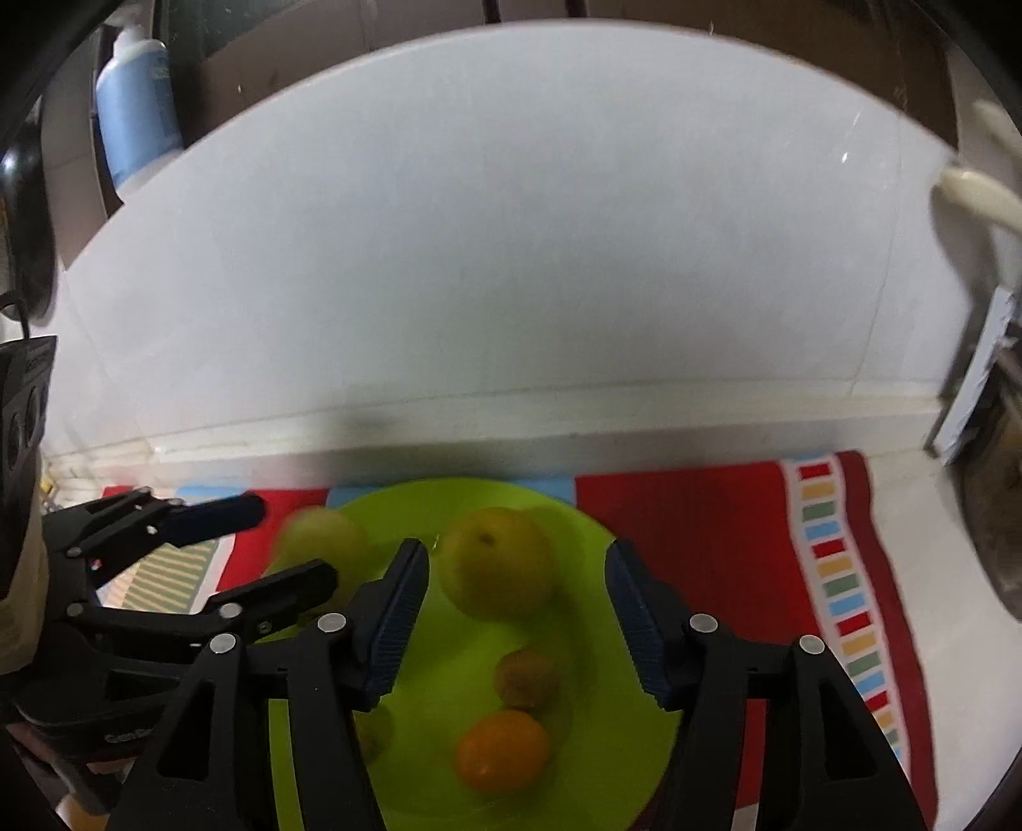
Thinking about the small orange fruit located at (505, 751), would the yellow apple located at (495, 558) need to go farther away from the camera or closer to the camera to end up in the same spot?

closer

With the gripper fingers opening to 2 centimeters, is the yellow apple narrow enough to fit between them? Return a boolean.

false

Measured from the yellow apple, is the small orange fruit located at (505, 751) up or down in the camera frame?

down

In the image, should the yellow apple move up or down to reach the lime green plate located at (612, 737)?

down

